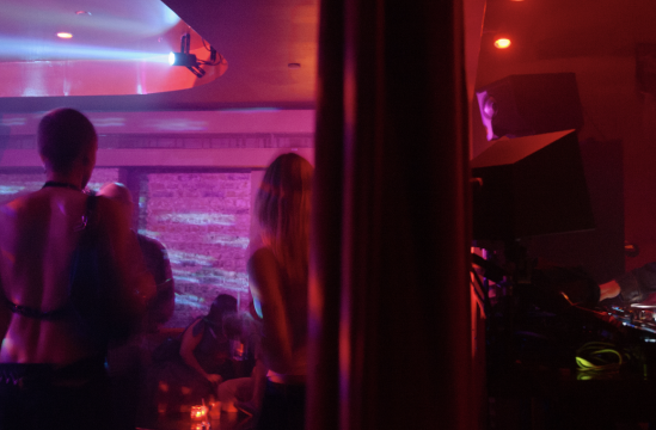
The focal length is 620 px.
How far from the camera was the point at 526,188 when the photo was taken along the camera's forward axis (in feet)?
5.43

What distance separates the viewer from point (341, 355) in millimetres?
891

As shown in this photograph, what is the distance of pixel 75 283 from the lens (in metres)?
1.81

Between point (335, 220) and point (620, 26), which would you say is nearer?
point (335, 220)

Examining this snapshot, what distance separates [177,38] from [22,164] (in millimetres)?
3104

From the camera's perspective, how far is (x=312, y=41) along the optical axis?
3.94m

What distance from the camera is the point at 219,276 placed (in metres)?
7.32

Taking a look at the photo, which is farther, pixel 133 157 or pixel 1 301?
pixel 133 157

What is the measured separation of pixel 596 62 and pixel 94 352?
15.5ft

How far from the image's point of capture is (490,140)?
16.1ft

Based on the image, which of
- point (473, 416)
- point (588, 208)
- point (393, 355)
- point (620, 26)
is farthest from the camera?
point (620, 26)

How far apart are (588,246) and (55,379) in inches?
159

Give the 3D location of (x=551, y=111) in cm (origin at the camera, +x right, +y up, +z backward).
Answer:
(166, 77, -441)

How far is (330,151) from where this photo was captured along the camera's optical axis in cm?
92

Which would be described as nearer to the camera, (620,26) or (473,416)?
(473,416)

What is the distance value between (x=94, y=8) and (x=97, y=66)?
1.61 meters

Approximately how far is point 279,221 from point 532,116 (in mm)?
3090

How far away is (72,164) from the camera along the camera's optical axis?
1.87 meters

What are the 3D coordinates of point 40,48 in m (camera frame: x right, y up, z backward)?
(-2.73, 1.60, -5.98)

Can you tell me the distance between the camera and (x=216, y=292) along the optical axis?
7415mm

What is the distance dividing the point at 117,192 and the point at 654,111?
439cm

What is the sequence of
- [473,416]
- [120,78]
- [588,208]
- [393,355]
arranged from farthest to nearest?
[120,78] > [588,208] > [473,416] > [393,355]

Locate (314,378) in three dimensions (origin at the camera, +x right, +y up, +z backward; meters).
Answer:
(-0.02, -0.23, -0.91)
